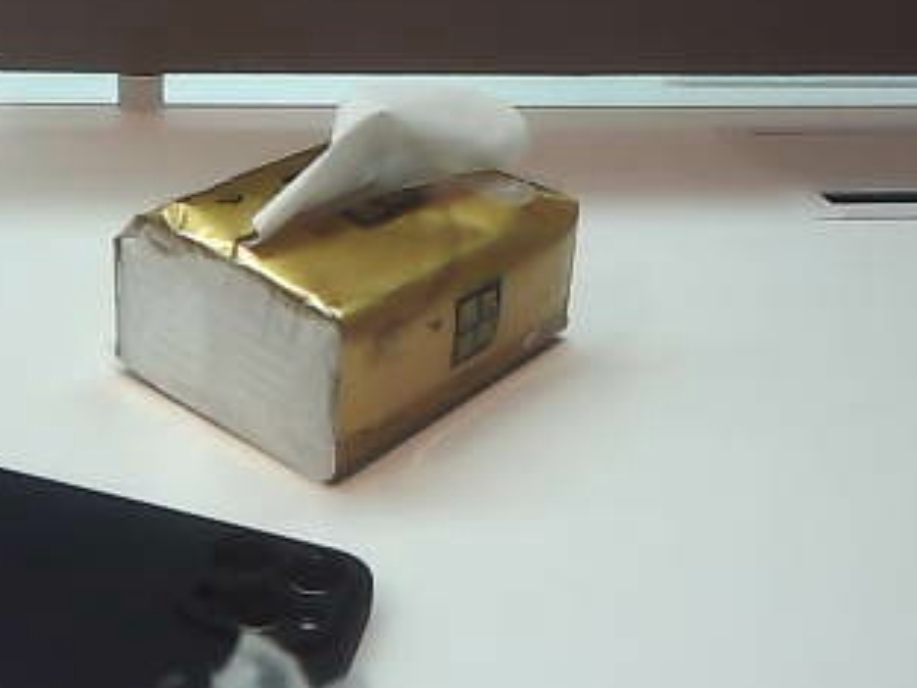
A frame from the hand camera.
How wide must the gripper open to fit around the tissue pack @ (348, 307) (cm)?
9.3 centimetres
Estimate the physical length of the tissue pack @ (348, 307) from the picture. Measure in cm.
15.8 centimetres
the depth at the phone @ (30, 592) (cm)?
34.2 centimetres
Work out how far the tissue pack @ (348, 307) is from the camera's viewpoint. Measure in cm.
38.9 centimetres
